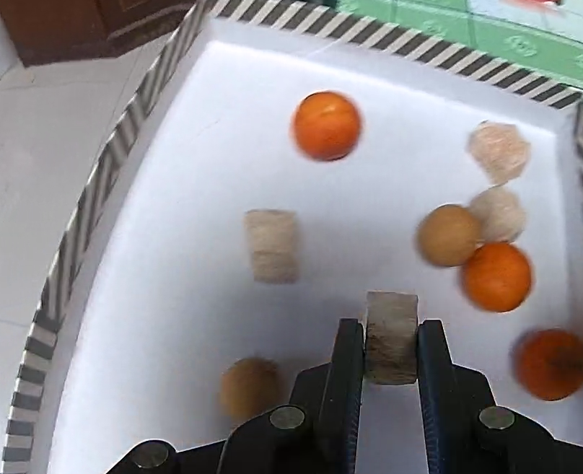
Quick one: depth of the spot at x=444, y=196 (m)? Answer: Roughly 0.209 m.
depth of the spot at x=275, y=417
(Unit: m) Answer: I'd estimate 0.082 m.
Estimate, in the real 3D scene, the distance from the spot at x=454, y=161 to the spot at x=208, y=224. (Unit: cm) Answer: Around 12.8 cm.
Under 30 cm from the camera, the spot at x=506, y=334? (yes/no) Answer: yes
